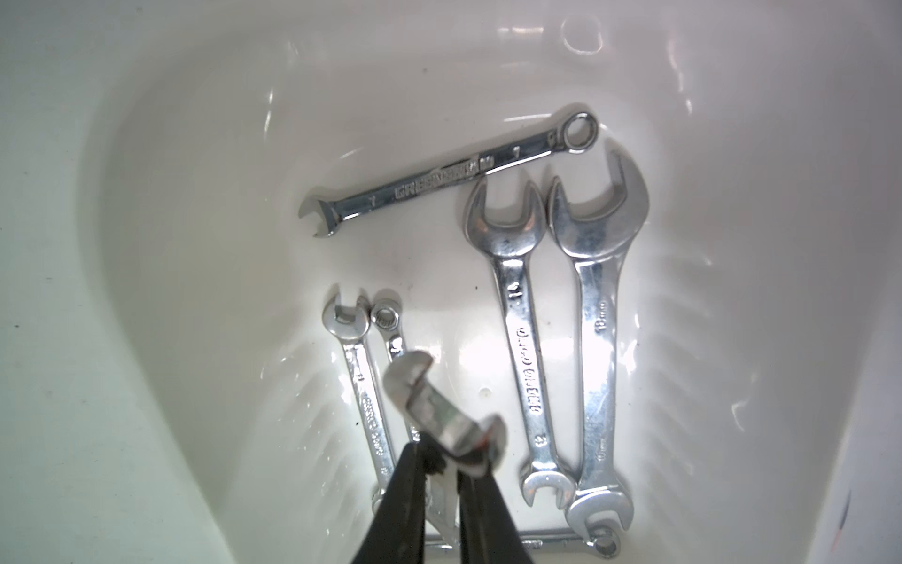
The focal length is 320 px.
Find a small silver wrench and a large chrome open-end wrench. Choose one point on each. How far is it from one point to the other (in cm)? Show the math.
Small silver wrench: at (549, 142), depth ~ 11.1 cm
Large chrome open-end wrench: at (505, 243), depth ~ 12.3 cm
Difference across the image ~ 3.5 cm
Depth difference = 12.3 - 11.1 = 1.2 cm
Distance = sqrt(difference across the image**2 + depth difference**2) = sqrt(3.5**2 + 1.2**2) = 3.7 cm
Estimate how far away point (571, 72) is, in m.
0.104
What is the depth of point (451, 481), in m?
0.081
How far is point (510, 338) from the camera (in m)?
0.136
